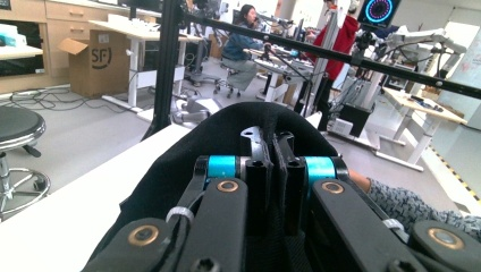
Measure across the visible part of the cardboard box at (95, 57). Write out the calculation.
Physical span ≈ 61.8 cm
Edges: (91, 31), (101, 95)
Span in pixels = sqrt((101 - 91)^2 + (95 - 31)^2) = 65 px
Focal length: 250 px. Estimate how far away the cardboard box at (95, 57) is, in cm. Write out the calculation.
Depth = focal length * physical span / span in pixels = 250 * 61.8 / 65 = 237.7 cm
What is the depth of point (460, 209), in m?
2.153
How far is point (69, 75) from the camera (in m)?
2.458
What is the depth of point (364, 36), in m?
1.015
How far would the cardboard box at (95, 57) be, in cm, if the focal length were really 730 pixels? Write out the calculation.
Depth = focal length * physical span / span in pixels = 730 * 61.8 / 65 = 694.1 cm
